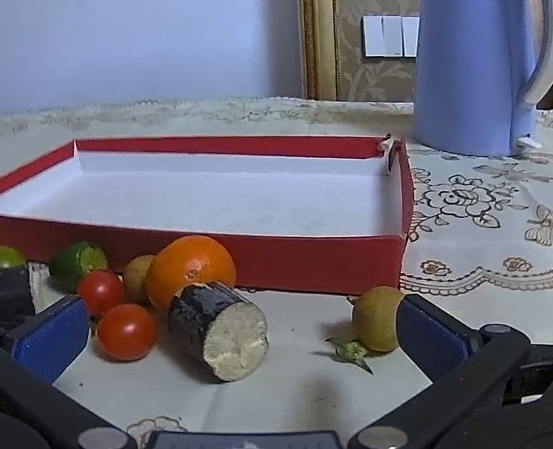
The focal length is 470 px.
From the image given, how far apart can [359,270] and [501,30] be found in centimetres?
33.5

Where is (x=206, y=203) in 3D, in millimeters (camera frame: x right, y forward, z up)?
(-54, 368, 16)

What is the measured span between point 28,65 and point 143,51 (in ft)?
1.04

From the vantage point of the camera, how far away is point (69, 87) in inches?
42.24

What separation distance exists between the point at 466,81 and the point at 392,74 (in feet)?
1.88

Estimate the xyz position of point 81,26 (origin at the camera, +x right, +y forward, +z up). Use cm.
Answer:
(-47.0, 101.5, 47.8)

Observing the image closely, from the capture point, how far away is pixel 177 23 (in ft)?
3.36

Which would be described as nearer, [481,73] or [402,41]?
[481,73]

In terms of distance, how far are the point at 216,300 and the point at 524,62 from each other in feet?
1.35

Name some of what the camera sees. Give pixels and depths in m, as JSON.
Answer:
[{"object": "small brown fruit", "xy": [378, 317], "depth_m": 0.196}, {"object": "red cherry tomato", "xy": [127, 332], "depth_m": 0.196}, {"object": "orange", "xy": [190, 271], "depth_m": 0.212}]

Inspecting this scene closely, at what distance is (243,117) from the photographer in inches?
25.92

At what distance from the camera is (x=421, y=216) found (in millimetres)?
335

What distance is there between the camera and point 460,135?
466mm

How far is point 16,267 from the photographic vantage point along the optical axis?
0.714 ft

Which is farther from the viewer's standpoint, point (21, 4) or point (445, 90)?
point (21, 4)

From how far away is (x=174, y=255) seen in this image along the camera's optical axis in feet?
0.71

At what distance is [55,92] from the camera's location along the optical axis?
1.08 meters
